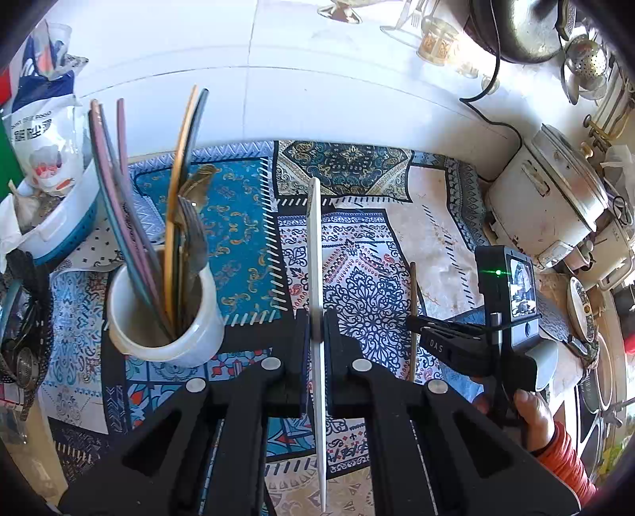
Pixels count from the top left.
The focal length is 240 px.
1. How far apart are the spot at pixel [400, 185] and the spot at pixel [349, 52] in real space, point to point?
254 mm
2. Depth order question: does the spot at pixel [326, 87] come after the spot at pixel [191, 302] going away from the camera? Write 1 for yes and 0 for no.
1
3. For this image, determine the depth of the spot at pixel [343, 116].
314 mm
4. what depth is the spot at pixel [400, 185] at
417 mm
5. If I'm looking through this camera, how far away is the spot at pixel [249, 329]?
236 mm
